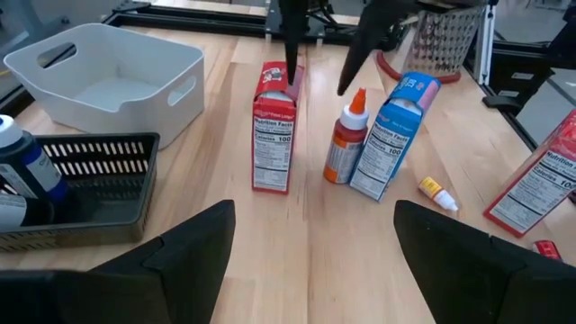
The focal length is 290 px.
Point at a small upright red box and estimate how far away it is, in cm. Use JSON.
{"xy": [273, 126], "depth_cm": 25.8}
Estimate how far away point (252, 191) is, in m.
0.33
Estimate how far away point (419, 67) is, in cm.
52.9
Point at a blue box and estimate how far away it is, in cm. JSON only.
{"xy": [391, 135], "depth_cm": 26.8}
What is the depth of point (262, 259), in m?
0.28
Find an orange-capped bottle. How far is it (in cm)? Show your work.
Location: (345, 139)
Endpoints: (333, 132), (363, 139)
Span in pixels = √((363 − 333)² + (139 − 132)²) = 31 px
True span ≈ 3.3 cm
Distance from the camera = focal length × true span / span in pixels = 290 × 3.3 / 31 = 30.9 cm
